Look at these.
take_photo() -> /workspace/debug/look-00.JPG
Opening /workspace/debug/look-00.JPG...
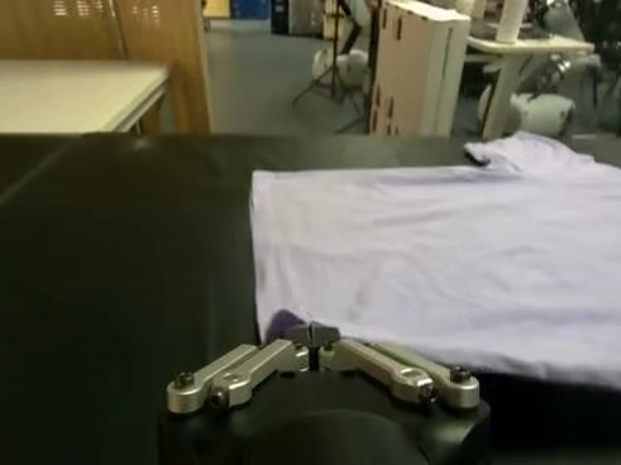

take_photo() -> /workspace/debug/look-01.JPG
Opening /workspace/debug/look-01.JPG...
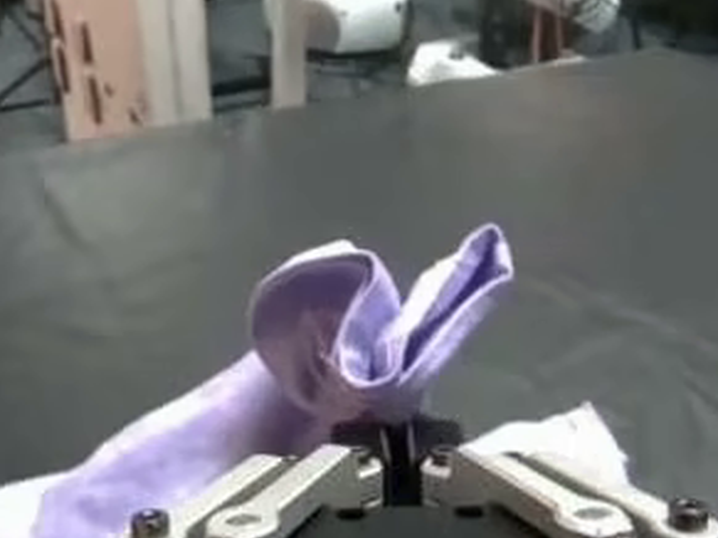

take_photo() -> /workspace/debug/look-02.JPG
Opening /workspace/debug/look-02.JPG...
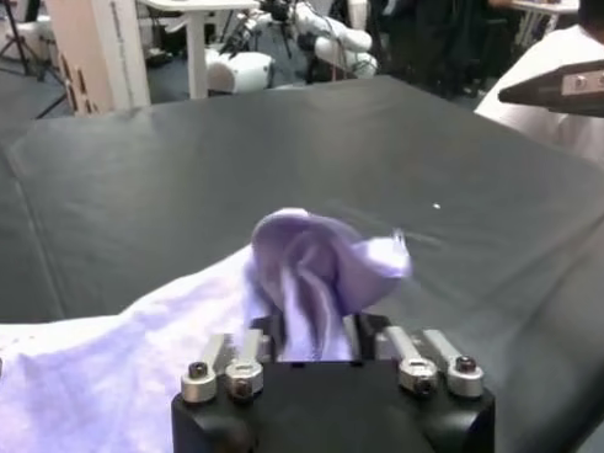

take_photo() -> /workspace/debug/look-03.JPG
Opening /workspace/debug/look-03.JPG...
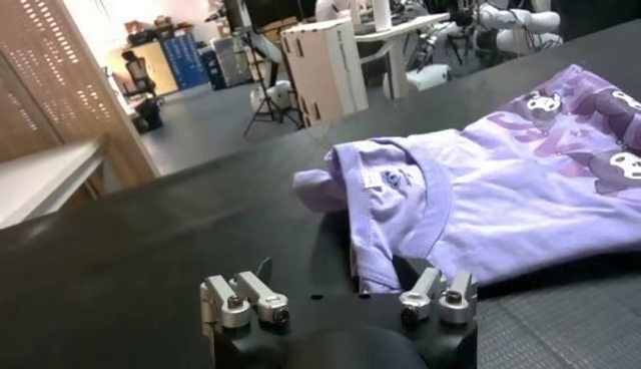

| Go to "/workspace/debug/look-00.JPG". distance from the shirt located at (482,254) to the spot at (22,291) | 0.454 metres |
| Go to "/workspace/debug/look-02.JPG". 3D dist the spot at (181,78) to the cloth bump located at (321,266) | 3.260 metres |
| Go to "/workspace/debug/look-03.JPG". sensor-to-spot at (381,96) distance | 3.220 metres |
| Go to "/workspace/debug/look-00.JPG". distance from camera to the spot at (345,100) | 3.477 metres |
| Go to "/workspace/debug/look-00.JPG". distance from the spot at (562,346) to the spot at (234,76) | 4.212 metres |
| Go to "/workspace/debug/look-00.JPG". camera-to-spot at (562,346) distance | 0.329 metres |
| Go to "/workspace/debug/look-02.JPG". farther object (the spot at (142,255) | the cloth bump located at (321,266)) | the spot at (142,255) |
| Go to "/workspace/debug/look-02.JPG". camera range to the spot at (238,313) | 0.258 metres |
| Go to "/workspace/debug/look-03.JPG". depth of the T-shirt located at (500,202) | 0.225 metres |
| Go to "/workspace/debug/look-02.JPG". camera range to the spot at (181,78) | 3.129 metres |
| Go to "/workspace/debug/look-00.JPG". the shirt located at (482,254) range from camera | 0.438 metres |
